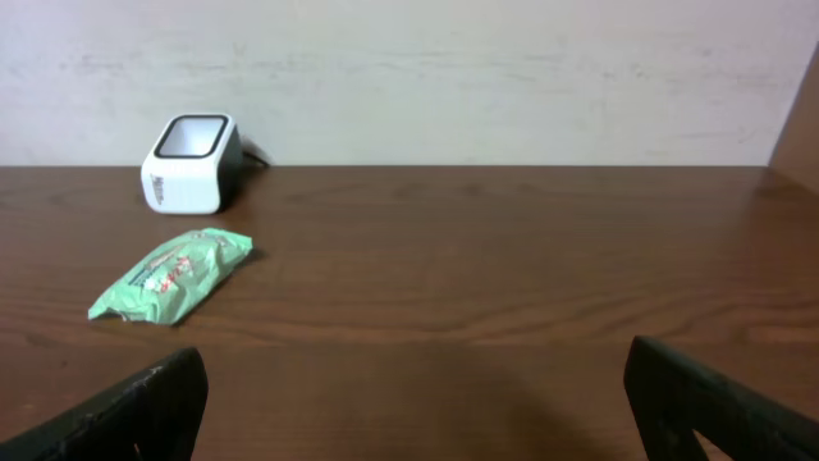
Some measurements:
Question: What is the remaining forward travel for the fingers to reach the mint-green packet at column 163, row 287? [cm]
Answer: 20.5 centimeters or so.

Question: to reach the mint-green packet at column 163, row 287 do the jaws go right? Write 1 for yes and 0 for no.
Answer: 0

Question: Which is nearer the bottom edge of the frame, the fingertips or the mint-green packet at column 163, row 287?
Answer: The fingertips are nearer the bottom of the frame than the mint-green packet at column 163, row 287.

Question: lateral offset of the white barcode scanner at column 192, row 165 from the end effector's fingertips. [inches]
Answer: I'd say 9.5 inches left.

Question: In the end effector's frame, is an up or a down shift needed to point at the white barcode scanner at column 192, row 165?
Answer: It's down.

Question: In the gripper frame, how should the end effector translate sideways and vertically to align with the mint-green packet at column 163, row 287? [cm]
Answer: It's 19.3 centimeters left and 10.7 centimeters down in the gripper's frame.

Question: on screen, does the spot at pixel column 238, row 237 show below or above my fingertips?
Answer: The spot at pixel column 238, row 237 appears above the fingertips in the shot.

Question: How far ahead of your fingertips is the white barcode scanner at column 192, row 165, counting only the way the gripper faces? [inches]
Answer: Roughly 14.7 inches.

